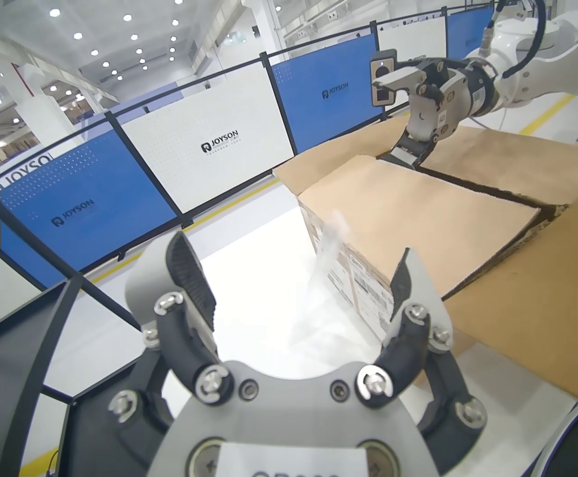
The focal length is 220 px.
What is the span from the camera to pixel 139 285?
7.5 cm

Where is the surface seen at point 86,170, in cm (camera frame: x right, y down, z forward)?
(-183.8, -60.0, 178.8)

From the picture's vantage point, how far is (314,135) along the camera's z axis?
103.32 inches

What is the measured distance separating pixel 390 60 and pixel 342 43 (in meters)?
2.857

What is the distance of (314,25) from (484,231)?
5903 mm

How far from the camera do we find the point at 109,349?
125.6 centimetres

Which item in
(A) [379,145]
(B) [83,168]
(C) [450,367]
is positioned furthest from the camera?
(B) [83,168]

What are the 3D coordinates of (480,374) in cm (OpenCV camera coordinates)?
(20.6, 15.1, 22.3)

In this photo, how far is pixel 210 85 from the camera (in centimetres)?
200.5

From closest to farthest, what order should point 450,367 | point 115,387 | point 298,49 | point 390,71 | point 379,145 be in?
point 450,367, point 390,71, point 379,145, point 115,387, point 298,49

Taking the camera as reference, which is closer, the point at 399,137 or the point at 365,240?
the point at 365,240

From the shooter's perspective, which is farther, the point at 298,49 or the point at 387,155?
the point at 298,49

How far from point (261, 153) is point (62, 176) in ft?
6.000

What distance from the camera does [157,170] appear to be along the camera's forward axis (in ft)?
6.707

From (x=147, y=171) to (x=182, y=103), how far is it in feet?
2.345

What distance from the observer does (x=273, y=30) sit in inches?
145.64

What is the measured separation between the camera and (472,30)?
3.010 m

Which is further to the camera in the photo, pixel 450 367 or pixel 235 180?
pixel 235 180

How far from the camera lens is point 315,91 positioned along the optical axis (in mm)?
2408

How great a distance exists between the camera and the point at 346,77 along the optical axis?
98.32 inches

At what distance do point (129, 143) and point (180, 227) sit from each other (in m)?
0.916

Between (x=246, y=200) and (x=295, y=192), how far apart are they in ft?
6.826

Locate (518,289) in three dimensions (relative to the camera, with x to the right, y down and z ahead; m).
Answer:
(0.138, 0.032, 0.123)
